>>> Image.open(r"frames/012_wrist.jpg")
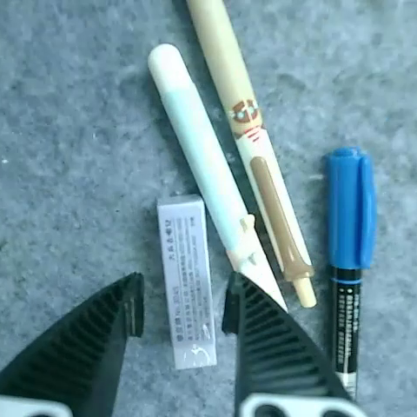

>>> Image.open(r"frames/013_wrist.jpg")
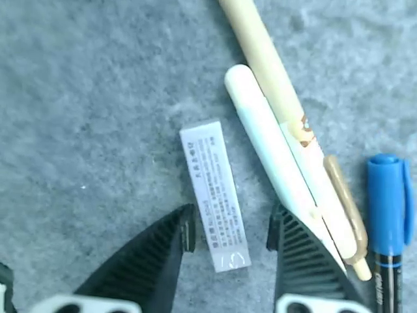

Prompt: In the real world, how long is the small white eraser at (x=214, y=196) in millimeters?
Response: 66

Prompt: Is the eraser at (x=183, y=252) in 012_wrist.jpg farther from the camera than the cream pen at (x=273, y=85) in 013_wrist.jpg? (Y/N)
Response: Y

